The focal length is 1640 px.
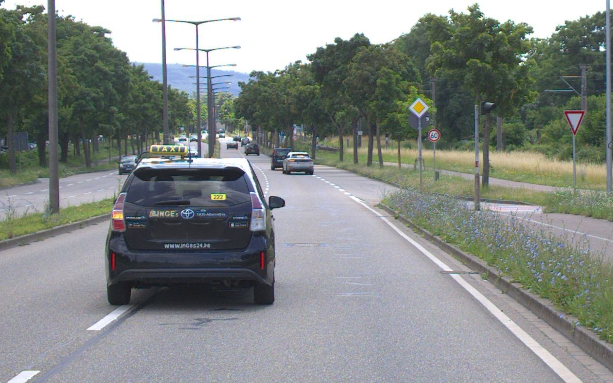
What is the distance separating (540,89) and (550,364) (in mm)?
58637

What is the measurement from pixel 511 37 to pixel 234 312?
181 ft

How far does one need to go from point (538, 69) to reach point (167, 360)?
59.3m

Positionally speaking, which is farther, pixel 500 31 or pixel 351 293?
pixel 500 31

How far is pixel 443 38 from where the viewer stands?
237 feet

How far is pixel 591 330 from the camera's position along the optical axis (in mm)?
13679

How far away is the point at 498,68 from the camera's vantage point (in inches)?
2723

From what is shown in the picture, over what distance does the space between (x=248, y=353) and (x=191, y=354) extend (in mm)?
452

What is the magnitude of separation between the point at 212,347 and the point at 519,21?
5925cm

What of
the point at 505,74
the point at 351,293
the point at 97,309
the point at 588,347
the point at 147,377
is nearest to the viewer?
the point at 147,377

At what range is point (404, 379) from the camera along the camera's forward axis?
38.1 feet

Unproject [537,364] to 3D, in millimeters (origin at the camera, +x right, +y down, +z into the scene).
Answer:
(1767, 1310, 12497)

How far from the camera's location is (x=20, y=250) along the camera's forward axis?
89.9ft

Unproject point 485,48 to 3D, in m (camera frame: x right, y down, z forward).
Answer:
(7.74, -6.14, 70.75)

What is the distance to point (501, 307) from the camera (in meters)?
17.2

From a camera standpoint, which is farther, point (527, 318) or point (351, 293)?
point (351, 293)

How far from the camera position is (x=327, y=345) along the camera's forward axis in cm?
1362

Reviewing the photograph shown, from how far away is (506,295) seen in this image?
18919 millimetres

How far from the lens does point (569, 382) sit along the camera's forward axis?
1143cm

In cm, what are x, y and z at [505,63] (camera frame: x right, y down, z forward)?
(873, -555, 7162)

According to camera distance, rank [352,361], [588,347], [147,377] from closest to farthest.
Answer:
[147,377] < [352,361] < [588,347]

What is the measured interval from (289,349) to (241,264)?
2622 millimetres

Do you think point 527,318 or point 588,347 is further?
point 527,318
